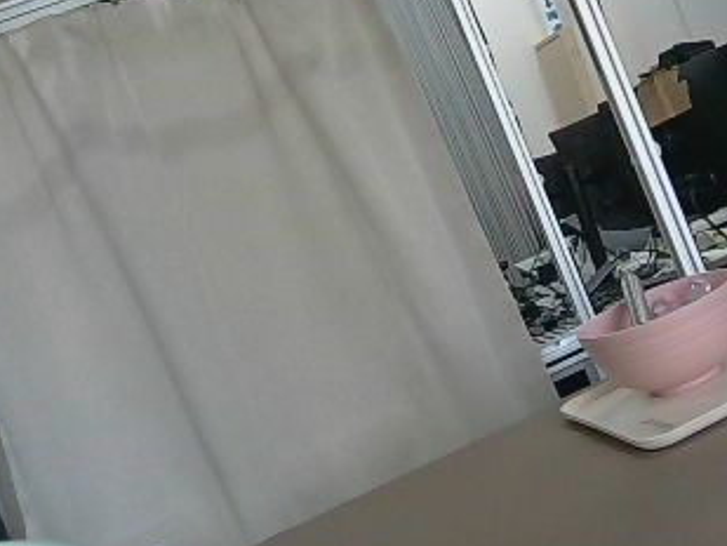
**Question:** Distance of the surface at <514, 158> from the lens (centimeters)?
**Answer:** 203.4 cm

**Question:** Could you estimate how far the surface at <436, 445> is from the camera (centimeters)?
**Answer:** 198.9 cm

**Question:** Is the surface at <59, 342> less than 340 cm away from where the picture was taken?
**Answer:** yep

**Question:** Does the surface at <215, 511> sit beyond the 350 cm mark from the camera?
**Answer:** nope

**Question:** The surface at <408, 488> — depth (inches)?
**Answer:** 52.4 in

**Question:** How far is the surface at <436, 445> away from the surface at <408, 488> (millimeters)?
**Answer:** 663 mm

